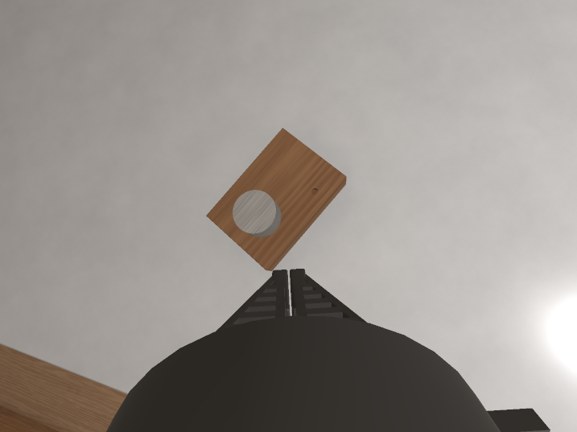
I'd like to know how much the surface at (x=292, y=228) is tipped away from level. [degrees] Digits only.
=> 0
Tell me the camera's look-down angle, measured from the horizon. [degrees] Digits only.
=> 76
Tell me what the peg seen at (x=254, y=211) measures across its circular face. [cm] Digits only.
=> 4
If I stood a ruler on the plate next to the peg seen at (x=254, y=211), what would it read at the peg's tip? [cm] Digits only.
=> 3
